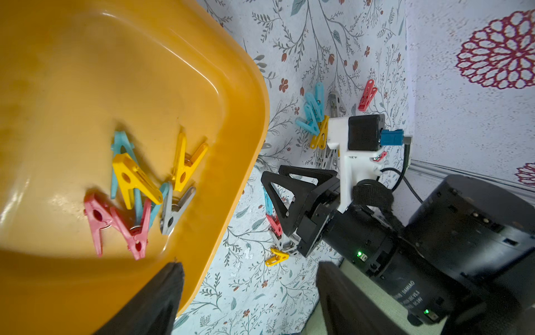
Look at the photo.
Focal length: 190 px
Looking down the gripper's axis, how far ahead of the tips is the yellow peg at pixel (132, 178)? about 6.9 centimeters
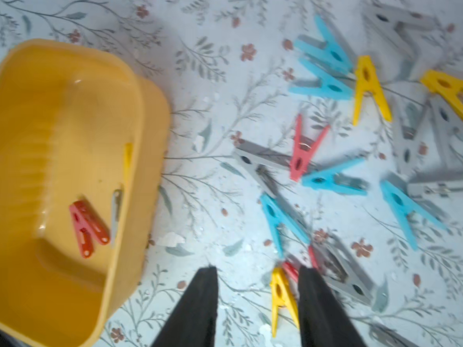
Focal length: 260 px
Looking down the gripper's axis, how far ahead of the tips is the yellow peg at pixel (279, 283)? about 9.5 centimeters
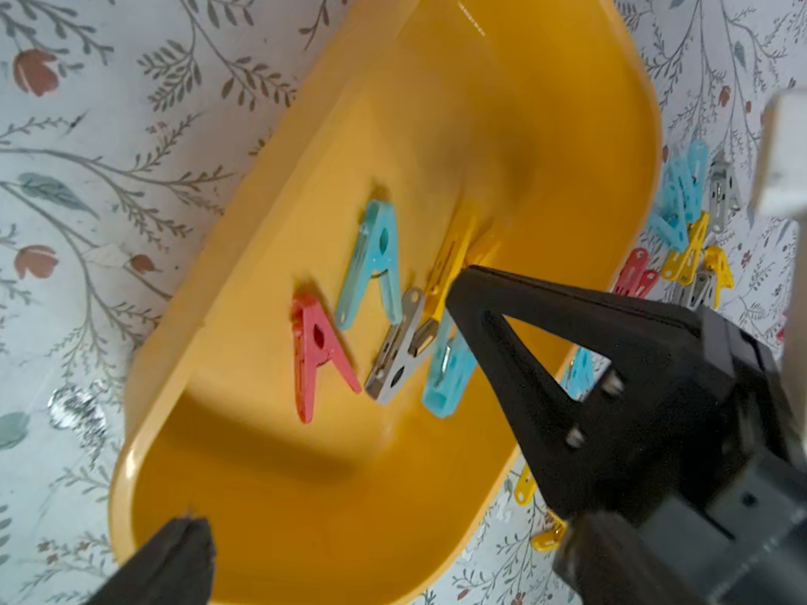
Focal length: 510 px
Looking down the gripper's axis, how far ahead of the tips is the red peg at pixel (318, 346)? about 11.6 centimeters
